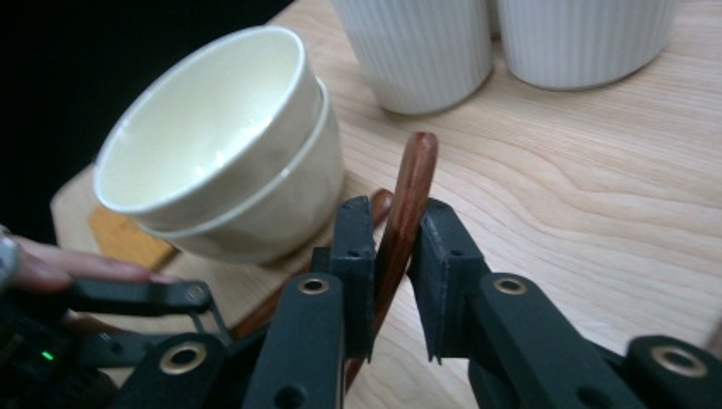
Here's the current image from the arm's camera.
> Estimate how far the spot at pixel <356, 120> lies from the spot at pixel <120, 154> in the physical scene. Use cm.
15 centimeters
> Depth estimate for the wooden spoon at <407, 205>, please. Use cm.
9 centimeters
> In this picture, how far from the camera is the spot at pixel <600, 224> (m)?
0.16 meters
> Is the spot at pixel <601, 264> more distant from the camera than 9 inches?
no
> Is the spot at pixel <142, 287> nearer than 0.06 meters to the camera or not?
no
